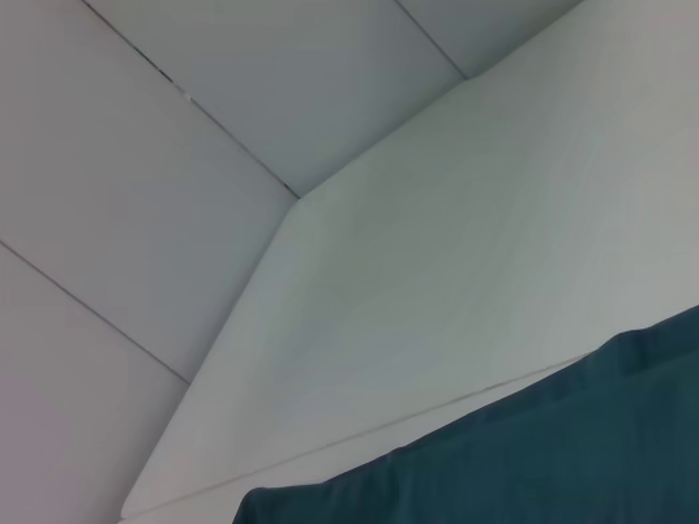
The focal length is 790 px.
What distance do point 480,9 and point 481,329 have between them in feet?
1.756

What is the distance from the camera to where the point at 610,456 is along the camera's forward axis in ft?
1.335

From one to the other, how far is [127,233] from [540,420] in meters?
0.770

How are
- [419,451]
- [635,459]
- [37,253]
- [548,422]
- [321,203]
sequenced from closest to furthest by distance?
[635,459]
[548,422]
[419,451]
[37,253]
[321,203]

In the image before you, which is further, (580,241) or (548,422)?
(580,241)

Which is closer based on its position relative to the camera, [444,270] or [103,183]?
[444,270]

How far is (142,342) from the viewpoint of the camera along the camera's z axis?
1.068 meters

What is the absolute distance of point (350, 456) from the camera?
613 millimetres

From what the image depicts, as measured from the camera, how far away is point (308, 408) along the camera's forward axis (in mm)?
731

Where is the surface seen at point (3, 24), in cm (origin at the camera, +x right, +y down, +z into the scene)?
(-45.9, -31.7, 106.3)

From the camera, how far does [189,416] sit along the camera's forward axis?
3.233 feet

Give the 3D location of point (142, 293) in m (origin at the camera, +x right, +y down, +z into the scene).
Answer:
(-0.282, 0.043, 1.089)

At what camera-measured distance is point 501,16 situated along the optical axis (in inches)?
38.45

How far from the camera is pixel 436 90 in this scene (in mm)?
1087

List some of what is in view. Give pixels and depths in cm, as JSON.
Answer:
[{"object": "table", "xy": [488, 245], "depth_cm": 67.8}, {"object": "shirt", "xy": [566, 465], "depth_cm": 42.7}]

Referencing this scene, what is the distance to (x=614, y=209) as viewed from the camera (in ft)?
1.858

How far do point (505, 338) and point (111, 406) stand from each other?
62.3 cm

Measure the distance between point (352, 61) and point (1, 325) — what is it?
562mm
